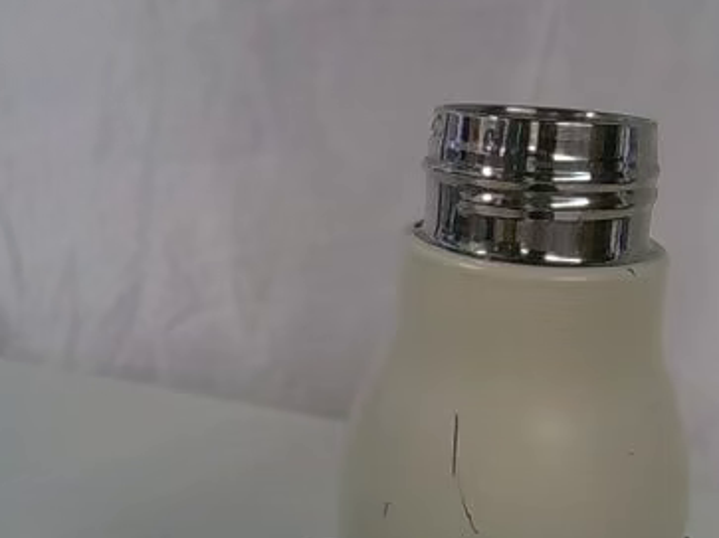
From the camera, how far is the point at [264, 38] in mm?
548mm
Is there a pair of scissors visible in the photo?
No, there are no scissors visible in the photo.
Determine the distance from the thermos seen at [519, 457] to the point at [163, 141]. In mm, please.
513mm
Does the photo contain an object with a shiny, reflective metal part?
Yes, it does.
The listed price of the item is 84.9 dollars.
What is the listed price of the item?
The listed price of the item is 84.9 dollars.
Judging from the image, how far is the point at [559, 236] from the point at [264, 38] in mm?
463mm
Find out if the thermos seen at [519, 457] is farther than 80mm from the camera
(yes/no)
yes
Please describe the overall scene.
A cream-coloured bottle with a shiny metallic neck stands on the right side of the view. Its body bears several thin dark marks. Behind it are a pale surface and a light, slightly wrinkled backdrop.
